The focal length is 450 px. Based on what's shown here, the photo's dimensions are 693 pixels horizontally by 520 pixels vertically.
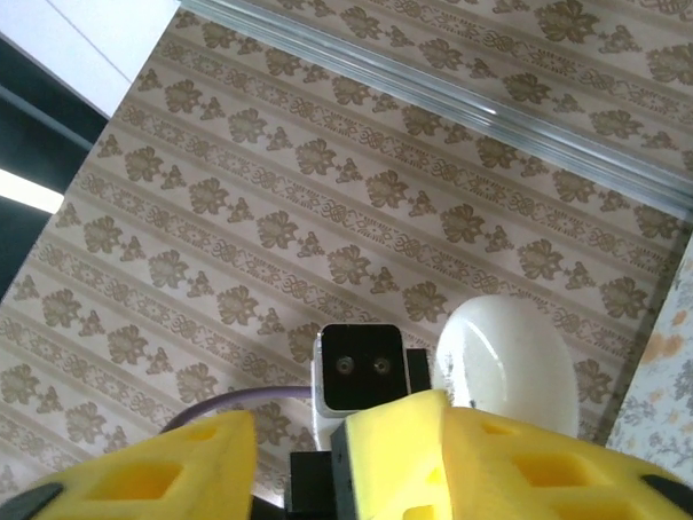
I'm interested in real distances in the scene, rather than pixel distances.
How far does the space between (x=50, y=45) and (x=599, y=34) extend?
2274mm

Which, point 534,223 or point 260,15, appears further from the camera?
point 260,15

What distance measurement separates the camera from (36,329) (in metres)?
0.75

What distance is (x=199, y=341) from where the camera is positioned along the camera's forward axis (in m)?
0.73

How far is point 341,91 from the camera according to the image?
78.8 centimetres

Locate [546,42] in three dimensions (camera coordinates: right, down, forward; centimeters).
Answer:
(25.8, -27.9, 57.2)

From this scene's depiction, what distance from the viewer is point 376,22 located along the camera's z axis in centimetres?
70.0

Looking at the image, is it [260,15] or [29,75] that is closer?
[260,15]

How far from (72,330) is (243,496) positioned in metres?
0.80

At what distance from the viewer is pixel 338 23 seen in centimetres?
74.8

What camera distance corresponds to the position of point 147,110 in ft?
2.67

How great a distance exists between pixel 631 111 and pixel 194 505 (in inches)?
28.51

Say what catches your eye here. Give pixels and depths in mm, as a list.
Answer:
- case (506,370): 109 mm

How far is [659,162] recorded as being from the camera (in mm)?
675

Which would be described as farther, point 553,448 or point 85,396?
point 85,396

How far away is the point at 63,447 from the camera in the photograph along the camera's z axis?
0.72 metres

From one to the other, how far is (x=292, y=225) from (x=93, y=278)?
35.8 cm

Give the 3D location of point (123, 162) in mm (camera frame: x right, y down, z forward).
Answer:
(-402, -176, 798)
